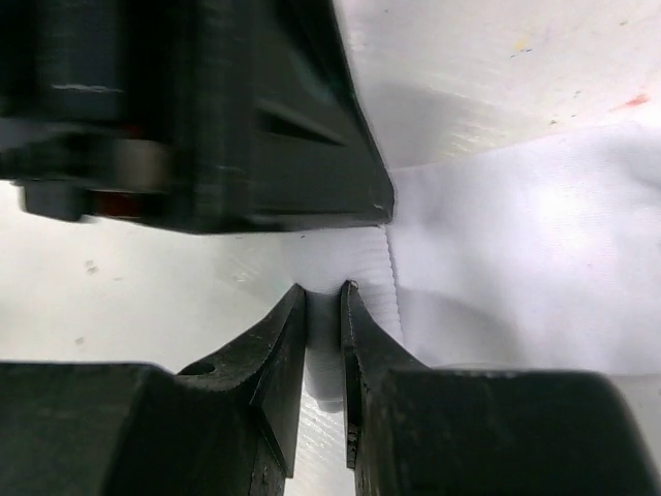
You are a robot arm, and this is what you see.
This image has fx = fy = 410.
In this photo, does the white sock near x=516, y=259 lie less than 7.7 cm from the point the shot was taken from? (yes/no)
No
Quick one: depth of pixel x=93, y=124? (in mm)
I'd say 68 mm.
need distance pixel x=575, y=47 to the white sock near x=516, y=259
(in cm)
It's about 8.4 cm.
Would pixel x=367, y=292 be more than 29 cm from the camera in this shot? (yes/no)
No
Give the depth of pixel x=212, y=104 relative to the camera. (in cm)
It's 6.7 cm away.
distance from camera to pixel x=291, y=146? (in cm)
Estimated at 9.9 cm.
